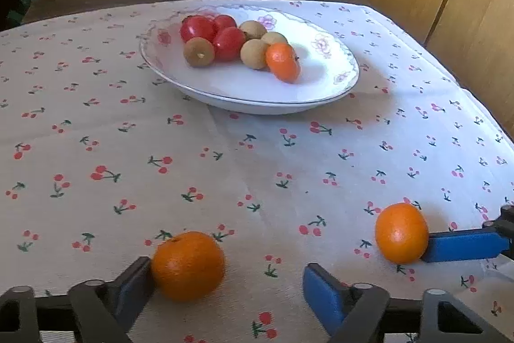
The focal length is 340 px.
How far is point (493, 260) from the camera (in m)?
0.19
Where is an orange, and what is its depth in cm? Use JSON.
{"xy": [188, 264], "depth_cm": 13.8}
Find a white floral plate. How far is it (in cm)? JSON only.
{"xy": [329, 67], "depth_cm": 28.0}
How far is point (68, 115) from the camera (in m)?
0.23
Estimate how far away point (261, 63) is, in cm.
26.8
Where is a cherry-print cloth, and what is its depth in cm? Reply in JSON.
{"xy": [55, 161], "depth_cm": 19.7}
